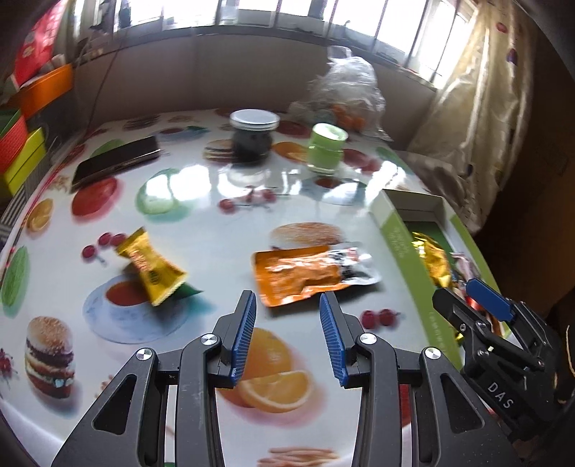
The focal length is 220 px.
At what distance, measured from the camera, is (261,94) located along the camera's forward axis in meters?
0.46

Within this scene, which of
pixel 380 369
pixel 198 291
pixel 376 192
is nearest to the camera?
pixel 380 369

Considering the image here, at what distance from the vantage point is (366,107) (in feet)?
1.25

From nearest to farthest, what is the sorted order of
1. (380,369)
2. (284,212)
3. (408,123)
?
1. (380,369)
2. (284,212)
3. (408,123)

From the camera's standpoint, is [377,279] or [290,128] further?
[290,128]

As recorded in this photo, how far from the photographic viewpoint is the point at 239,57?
1.243 feet

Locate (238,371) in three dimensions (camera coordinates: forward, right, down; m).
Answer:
(0.070, -0.017, 0.048)

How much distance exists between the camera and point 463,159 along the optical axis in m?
0.50

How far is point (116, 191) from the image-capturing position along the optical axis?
226 millimetres

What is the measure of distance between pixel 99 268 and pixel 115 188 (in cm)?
12.8

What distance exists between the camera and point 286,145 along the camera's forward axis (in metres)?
0.36

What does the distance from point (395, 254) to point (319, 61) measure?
51.0 cm

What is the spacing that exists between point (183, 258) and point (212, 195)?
92 mm

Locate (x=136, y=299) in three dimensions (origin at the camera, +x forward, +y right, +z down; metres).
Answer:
(0.156, -0.129, 0.050)

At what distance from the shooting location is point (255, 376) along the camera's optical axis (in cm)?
14.1

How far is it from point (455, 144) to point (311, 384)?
80.6 centimetres

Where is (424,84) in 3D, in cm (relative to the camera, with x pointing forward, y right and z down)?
(48.8, 46.7, -52.7)

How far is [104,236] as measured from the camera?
183 millimetres

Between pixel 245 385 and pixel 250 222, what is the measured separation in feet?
0.52

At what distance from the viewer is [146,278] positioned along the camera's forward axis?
0.504 ft

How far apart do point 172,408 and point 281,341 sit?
0.343 feet

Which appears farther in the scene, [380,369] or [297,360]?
[297,360]

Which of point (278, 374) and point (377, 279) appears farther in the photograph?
point (377, 279)
